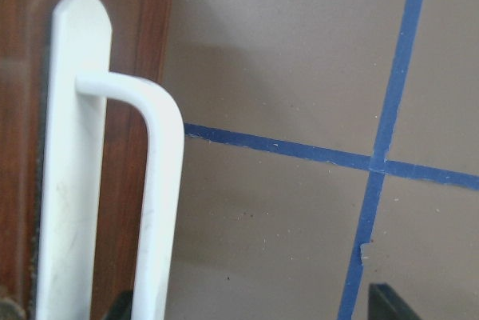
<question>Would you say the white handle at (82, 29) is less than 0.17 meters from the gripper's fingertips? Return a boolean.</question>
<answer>True</answer>
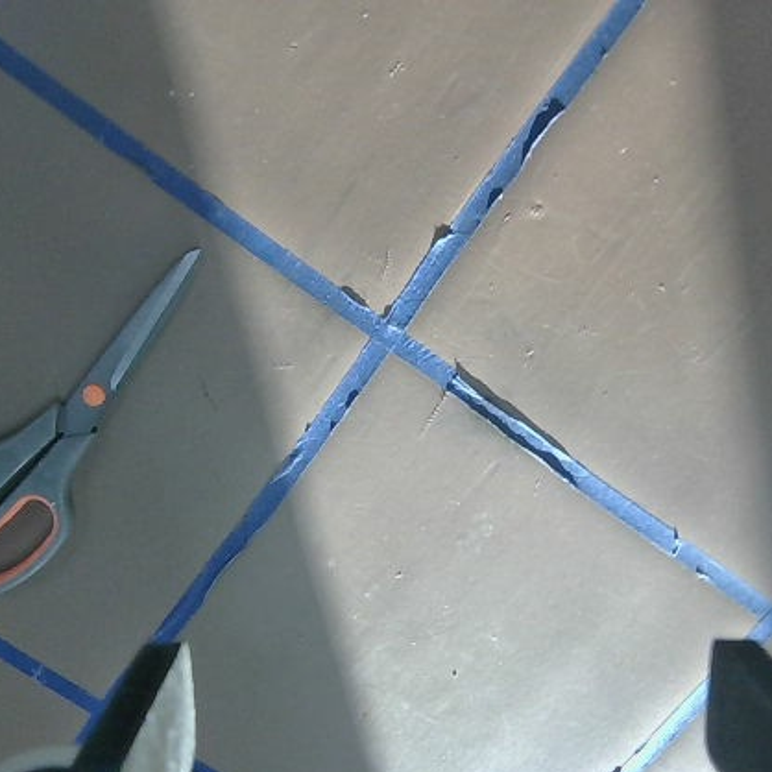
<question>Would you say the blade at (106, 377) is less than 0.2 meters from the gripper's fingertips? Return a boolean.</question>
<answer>False</answer>
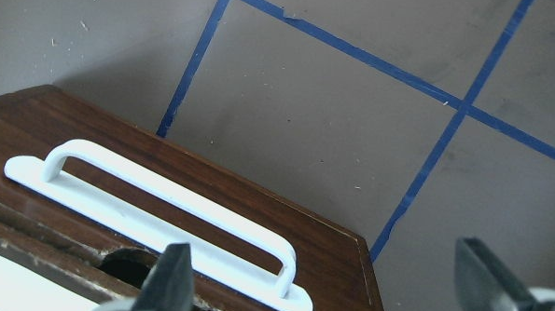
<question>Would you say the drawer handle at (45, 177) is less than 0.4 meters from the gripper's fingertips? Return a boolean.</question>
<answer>True</answer>
